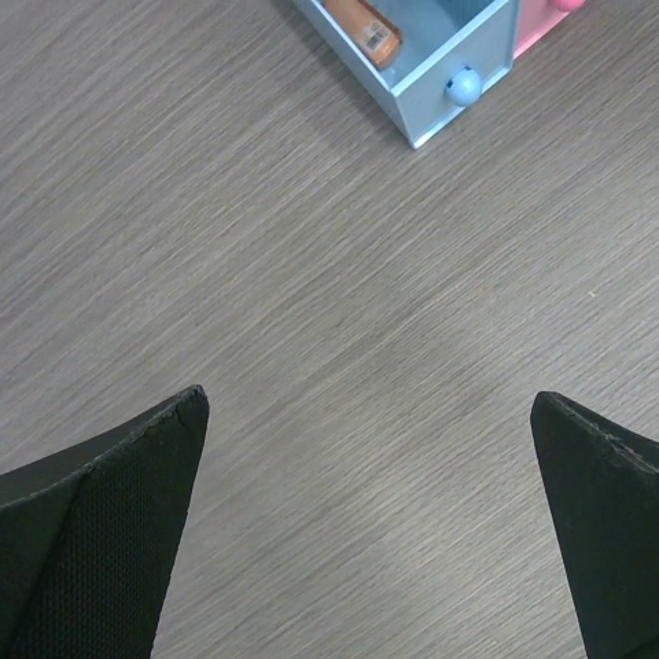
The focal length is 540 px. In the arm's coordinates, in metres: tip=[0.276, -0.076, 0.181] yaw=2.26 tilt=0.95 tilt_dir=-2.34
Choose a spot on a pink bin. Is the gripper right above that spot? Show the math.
Pink bin: pixel (542, 21)
Spot straight below the gripper: (422, 382)
Gap right in the image ≈ 0.071 m
Gap up in the image ≈ 0.202 m
Image right, in the arm's axes = (cos(yaw), sin(yaw)) = (cos(2.26), sin(2.26)) = (-0.636, 0.772)
Image up, in the arm's axes = (-sin(yaw), cos(yaw)) = (-0.772, -0.636)
Move = gap right * image right + gap up * image up = 0.071 * (-0.636, 0.772) + 0.202 * (-0.772, -0.636) = (-0.201, -0.074) m
New position = tip + move = (0.276, -0.076) + (-0.201, -0.074) = (0.075, -0.150) m
Length of the move = sqrt((-0.201)^2 + (-0.074)^2) = 0.214 m
Lined up (within 0.02 m)? 0.214 >= 0.02, so no
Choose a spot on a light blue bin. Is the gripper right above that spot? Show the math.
Light blue bin: pixel (457, 48)
Spot straight below the gripper: (422, 382)
Gap right in the image ≈ 0.024 m
Gap up in the image ≈ 0.155 m
Image right, in the arm's axes = (cos(yaw), sin(yaw)) = (cos(2.26), sin(2.26)) = (-0.636, 0.772)
Image up, in the arm's axes = (-sin(yaw), cos(yaw)) = (-0.772, -0.636)
Move = gap right * image right + gap up * image up = 0.024 * (-0.636, 0.772) + 0.155 * (-0.772, -0.636) = (-0.135, -0.080) m
New position = tip + move = (0.276, -0.076) + (-0.135, -0.080) = (0.141, -0.156) m
Length of the move = sqrt((-0.135)^2 + (-0.080)^2) = 0.157 m
Lined up (within 0.02 m)? 0.157 >= 0.02, so no
